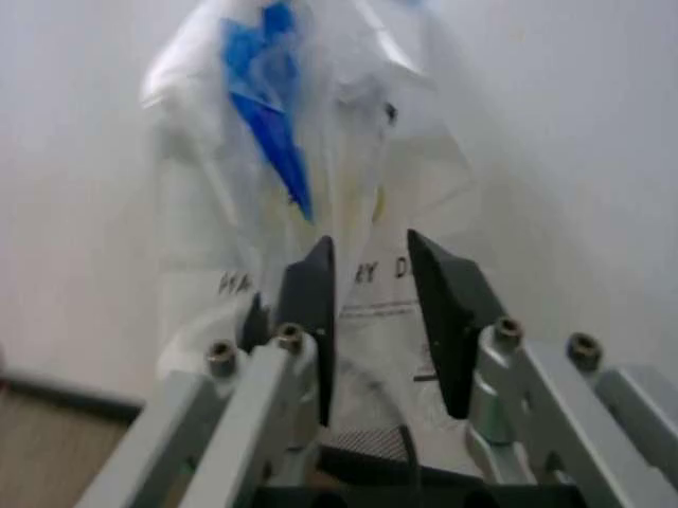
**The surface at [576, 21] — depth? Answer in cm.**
31.6

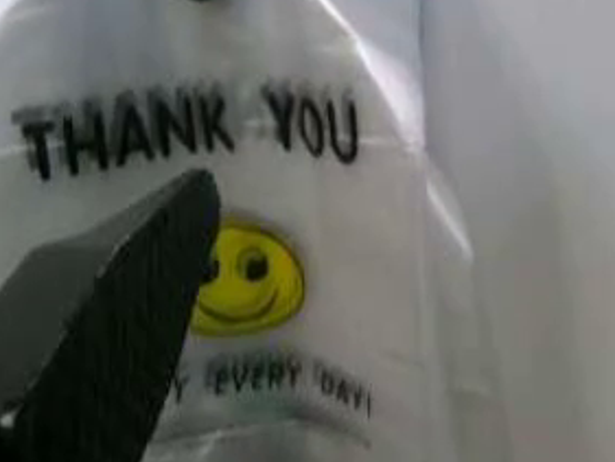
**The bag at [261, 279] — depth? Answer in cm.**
50.3

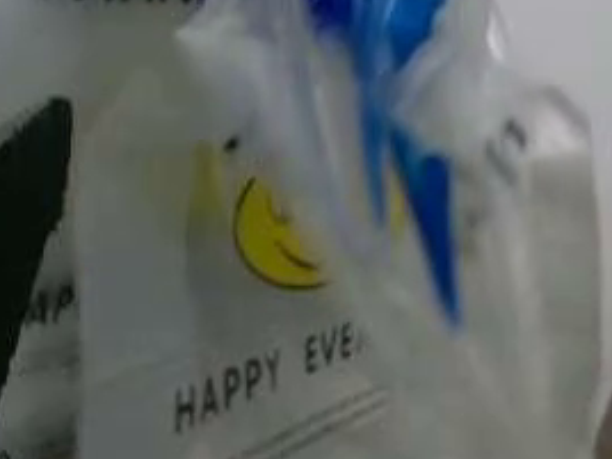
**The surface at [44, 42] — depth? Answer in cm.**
32.6

